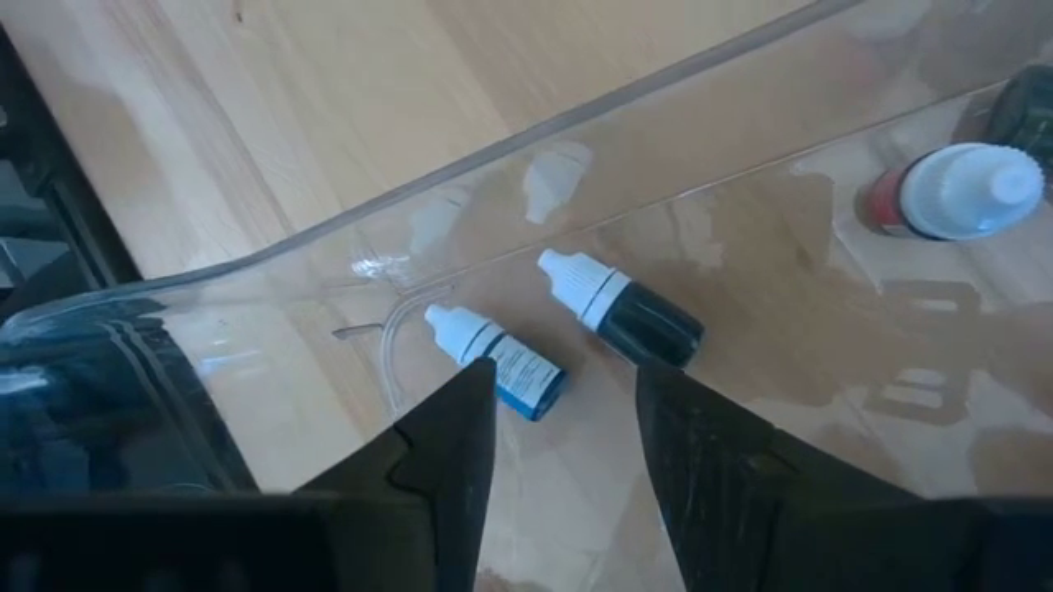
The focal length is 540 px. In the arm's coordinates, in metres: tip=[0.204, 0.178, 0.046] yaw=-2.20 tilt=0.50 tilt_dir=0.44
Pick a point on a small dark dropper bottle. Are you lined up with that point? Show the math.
Small dark dropper bottle: pixel (637, 321)
Where the gripper would land: (621, 350)
Offset right in the picture ≈ 0.004 m
Offset up in the picture ≈ 0.008 m
Picture right, in the arm's axes = (cos(yaw), sin(yaw)) = (cos(-2.20), sin(-2.20)) = (-0.589, -0.808)
Picture up, in the arm's axes = (-sin(yaw), cos(yaw)) = (0.808, -0.589)
Move = offset right × picture right + offset up × picture up = 0.004 × (-0.589, -0.808) + 0.008 × (0.808, -0.589) = (0.004, -0.008) m
Target = tip + move = (0.204, 0.178) + (0.004, -0.008) = (0.208, 0.170) m
Distance to move = √(0.004² + (-0.008)²) = 0.009 m
Lined up (within 0.02 m)? 0.009 < 0.02, so yes
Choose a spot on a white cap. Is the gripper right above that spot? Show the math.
White cap: pixel (589, 285)
Where the gripper would land: (621, 350)
Offset right in the picture ≈ -0.010 m
Offset up in the picture ≈ 0.017 m
Picture right, in the arm's axes = (cos(yaw), sin(yaw)) = (cos(-2.20), sin(-2.20)) = (-0.589, -0.808)
Picture up, in the arm's axes = (-sin(yaw), cos(yaw)) = (0.808, -0.589)
Move = offset right × picture right + offset up × picture up = -0.010 × (-0.589, -0.808) + 0.017 × (0.808, -0.589) = (0.020, -0.002) m
Target = tip + move = (0.204, 0.178) + (0.020, -0.002) = (0.224, 0.176) m
Distance to move = √(0.020² + (-0.002)²) = 0.02010 m
Lined up (within 0.02 m)? 0.02010 ≥ 0.02, so no
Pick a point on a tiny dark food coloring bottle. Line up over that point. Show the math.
Tiny dark food coloring bottle: pixel (473, 337)
Where the gripper would land: (621, 350)
Offset right in the picture ≈ -0.044 m
Offset up in the picture ≈ 0.000 m
Picture right, in the arm's axes = (cos(yaw), sin(yaw)) = (cos(-2.20), sin(-2.20)) = (-0.589, -0.808)
Picture up, in the arm's axes = (-sin(yaw), cos(yaw)) = (0.808, -0.589)
Move = offset right × picture right + offset up × picture up = -0.044 × (-0.589, -0.808) + 0.000 × (0.808, -0.589) = (0.026, 0.036) m
Target = tip + move = (0.204, 0.178) + (0.026, 0.036) = (0.230, 0.214) m
Distance to move = √(0.026² + 0.036²) = 0.044 m
Lined up to begin with (within 0.02 m)? 0.044 ≥ 0.02, so no
